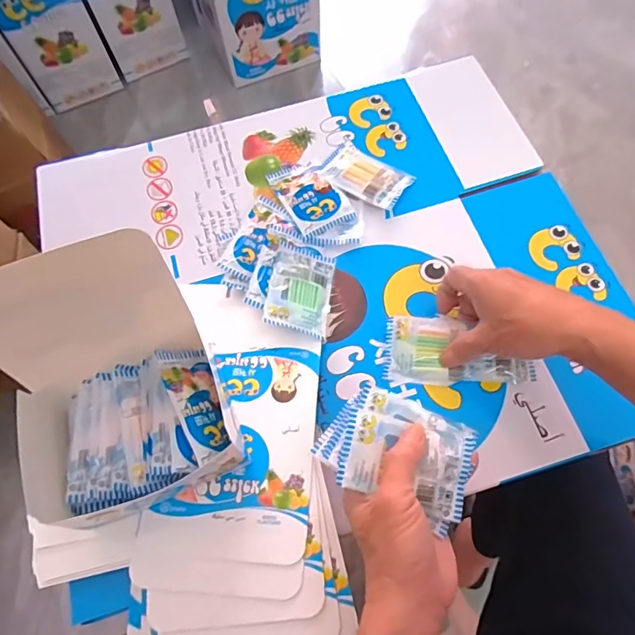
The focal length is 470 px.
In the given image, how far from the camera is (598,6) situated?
1479 millimetres

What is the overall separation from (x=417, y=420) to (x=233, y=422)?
0.531 feet

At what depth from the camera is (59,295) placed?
12.72 inches

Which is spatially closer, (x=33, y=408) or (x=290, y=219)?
(x=33, y=408)

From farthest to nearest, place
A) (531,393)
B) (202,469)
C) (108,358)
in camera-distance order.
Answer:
(531,393)
(108,358)
(202,469)

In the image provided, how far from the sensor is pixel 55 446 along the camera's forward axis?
1.249 ft

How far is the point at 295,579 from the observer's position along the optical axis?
0.38 metres

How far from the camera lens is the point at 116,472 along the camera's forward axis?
36.9cm

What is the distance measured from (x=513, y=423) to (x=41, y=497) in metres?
0.40

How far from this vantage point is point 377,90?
614 mm

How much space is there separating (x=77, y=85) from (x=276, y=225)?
47.20 inches

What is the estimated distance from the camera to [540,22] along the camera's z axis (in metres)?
1.49

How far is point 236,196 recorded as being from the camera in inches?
21.97

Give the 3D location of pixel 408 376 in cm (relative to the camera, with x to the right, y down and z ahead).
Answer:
(8.9, 5.8, 46.5)

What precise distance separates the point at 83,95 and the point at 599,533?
1574mm

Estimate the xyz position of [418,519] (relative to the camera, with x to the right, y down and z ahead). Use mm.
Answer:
(70, 140, 328)

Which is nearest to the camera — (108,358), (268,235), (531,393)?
(108,358)

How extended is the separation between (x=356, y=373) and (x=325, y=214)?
7.06 inches

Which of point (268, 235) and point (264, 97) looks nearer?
point (268, 235)

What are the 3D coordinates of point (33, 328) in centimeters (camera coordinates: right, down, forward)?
(-20.2, 0.8, 33.8)

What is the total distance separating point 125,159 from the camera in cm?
58.2

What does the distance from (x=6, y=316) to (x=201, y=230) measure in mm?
256

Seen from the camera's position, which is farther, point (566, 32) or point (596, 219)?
point (566, 32)
